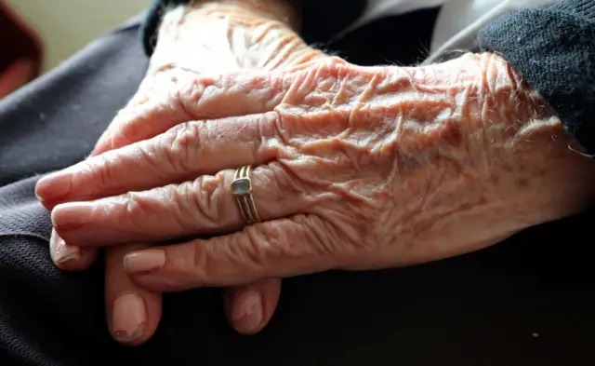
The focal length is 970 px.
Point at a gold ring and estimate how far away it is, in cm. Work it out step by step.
Pixel: (244, 195)
Edges: (239, 168), (251, 223)
Span in the image = √((251 - 239)² + (223 - 168)²) = 56 px
True span ≈ 1.9 cm
Distance from the camera = focal length × true span / span in the image = 970 × 1.9 / 56 = 32.9 cm
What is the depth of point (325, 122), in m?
0.334
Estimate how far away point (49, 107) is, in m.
0.418
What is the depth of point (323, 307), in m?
0.327
